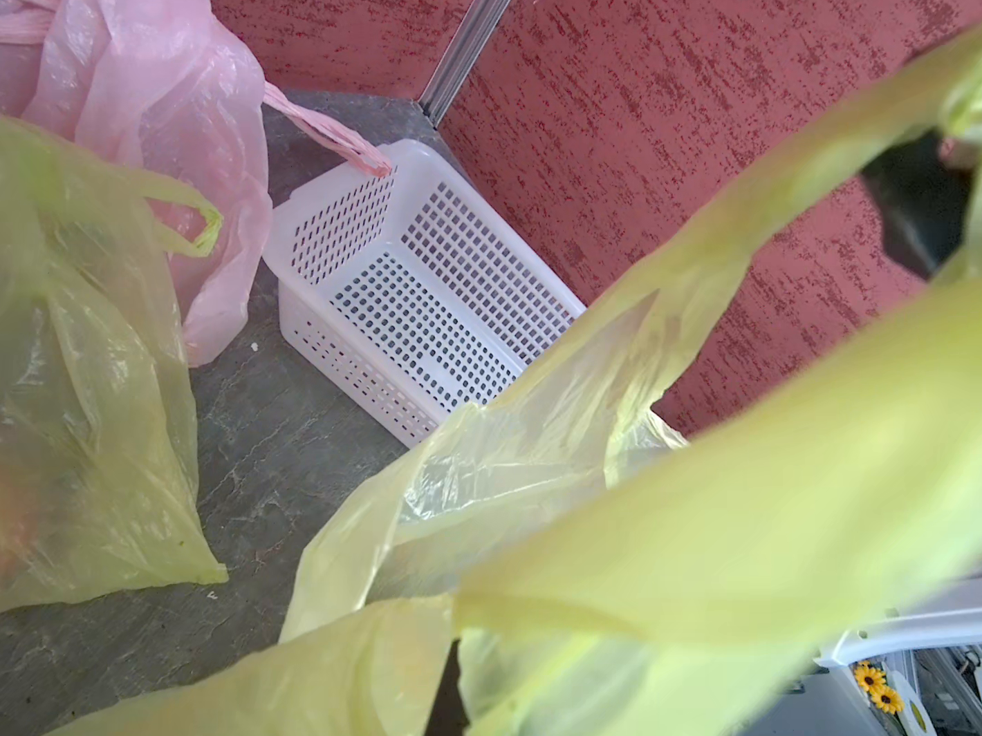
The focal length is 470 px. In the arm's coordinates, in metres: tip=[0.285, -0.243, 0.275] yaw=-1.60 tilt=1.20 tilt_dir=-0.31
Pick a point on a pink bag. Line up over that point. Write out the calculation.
Pink bag: at (112, 60)
Going straight down, the gripper lands at: (214, 723)
Gap right in the image: about -0.156 m
Gap up in the image: about 0.250 m
Image right, in the arm's axes = (cos(yaw), sin(yaw)) = (cos(-1.60), sin(-1.60)) = (-0.029, -1.000)
Image up, in the arm's axes = (-sin(yaw), cos(yaw)) = (1.000, -0.029)
Move = gap right * image right + gap up * image up = -0.156 * (-0.029, -1.000) + 0.250 * (1.000, -0.029) = (0.255, 0.149) m
Goal = tip + move = (0.285, -0.243) + (0.255, 0.149) = (0.540, -0.094) m
Length of the move = sqrt(0.255^2 + 0.149^2) = 0.295 m
Lined up before the move (within 0.02 m)? 0.295 >= 0.02, so no
